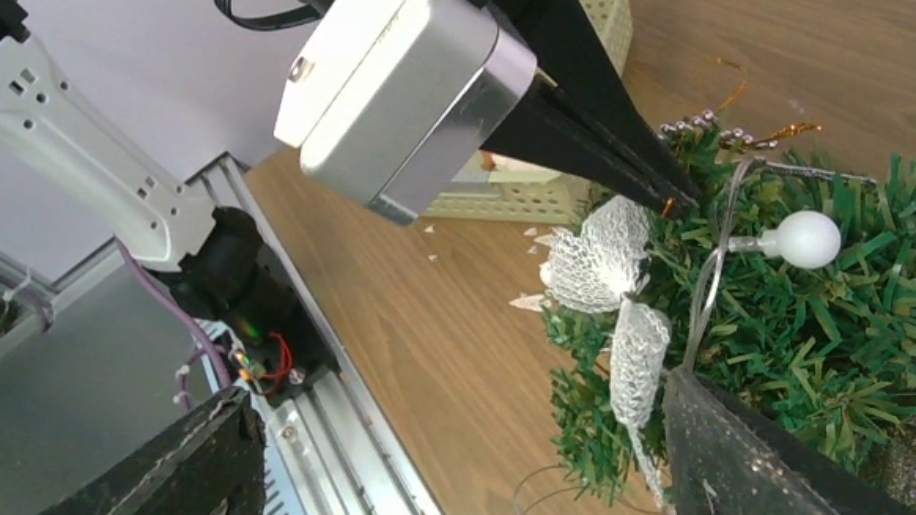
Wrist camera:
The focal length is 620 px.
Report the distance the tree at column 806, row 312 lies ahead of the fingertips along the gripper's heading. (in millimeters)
71

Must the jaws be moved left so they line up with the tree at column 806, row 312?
No.

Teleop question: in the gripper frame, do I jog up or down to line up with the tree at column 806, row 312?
down

